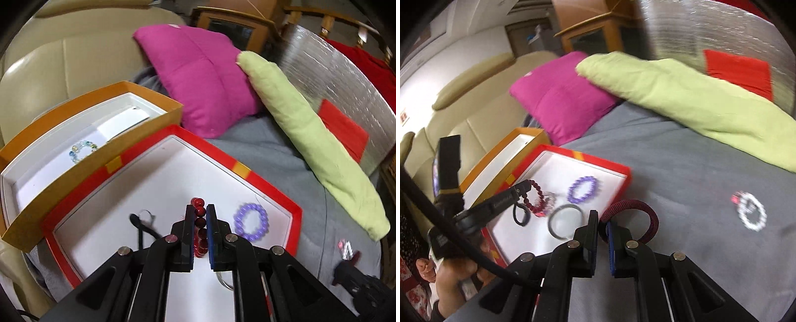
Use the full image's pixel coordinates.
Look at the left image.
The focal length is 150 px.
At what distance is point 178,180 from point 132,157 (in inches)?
3.06

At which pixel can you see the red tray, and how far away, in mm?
[250,177], 228 mm

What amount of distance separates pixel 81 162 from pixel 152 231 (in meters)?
0.115

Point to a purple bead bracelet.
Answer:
(251, 221)

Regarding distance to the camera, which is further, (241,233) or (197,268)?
(241,233)

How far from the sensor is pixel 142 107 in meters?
0.290

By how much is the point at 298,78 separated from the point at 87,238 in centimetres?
110.5

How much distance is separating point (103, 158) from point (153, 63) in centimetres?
27.3

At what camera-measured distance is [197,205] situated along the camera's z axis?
130mm

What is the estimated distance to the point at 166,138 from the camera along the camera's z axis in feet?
0.858

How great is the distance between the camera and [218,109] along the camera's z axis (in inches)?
11.88

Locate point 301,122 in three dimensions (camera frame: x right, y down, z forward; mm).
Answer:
(258, -119, 303)

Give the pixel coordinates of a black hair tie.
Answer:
[139,224]

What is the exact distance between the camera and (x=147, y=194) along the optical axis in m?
0.192

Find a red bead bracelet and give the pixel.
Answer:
(200, 224)

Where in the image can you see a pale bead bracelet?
(83, 148)

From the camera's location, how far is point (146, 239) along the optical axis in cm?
15.3

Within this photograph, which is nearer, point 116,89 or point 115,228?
point 115,228

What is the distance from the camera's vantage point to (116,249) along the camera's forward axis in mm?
138

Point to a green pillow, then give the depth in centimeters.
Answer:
(311,138), 30.0 centimeters

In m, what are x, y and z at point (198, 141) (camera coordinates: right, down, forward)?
(0.001, -0.048, 0.249)

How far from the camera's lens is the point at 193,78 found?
0.915ft

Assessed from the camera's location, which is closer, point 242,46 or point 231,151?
point 231,151
